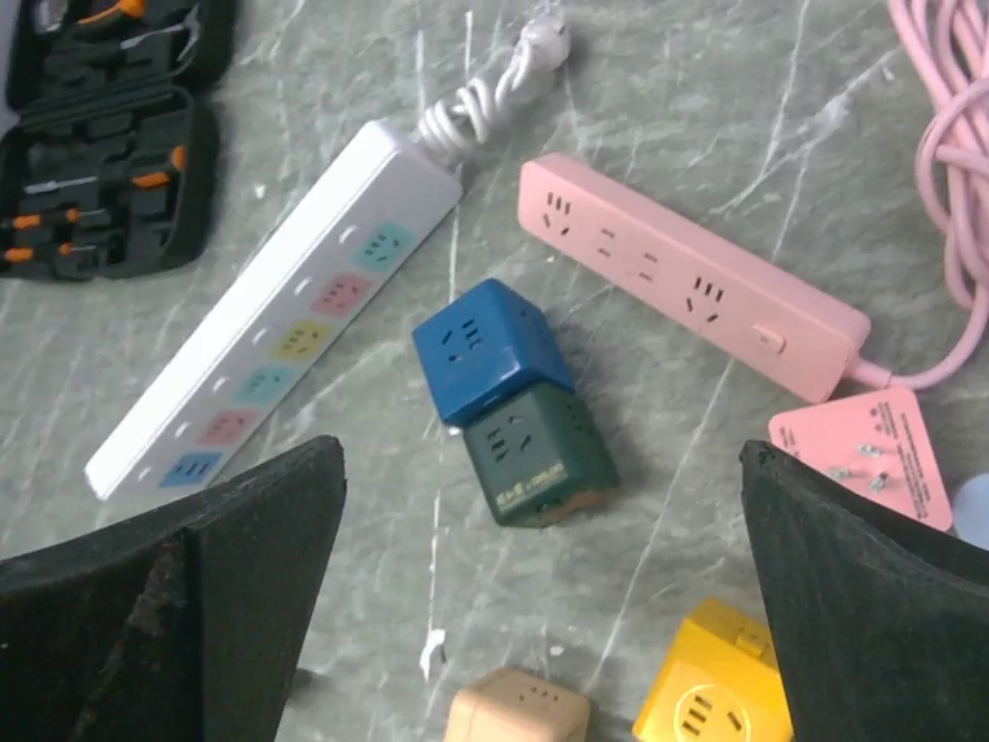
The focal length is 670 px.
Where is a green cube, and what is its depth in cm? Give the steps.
Pixel: (546, 470)
Edge pixels: (481, 482), (598, 429)
Size in pixels = √((598 - 481)² + (482 - 429)²) = 128 px
Physical size ≈ 6.8 cm
Depth = focal length · physical size / size in pixels = 670 · 6.8 / 128 = 35.6 cm
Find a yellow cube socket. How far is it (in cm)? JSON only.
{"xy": [714, 702], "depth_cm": 28.5}
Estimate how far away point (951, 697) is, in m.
0.067
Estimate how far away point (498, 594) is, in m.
0.395
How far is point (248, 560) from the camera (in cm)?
10.4
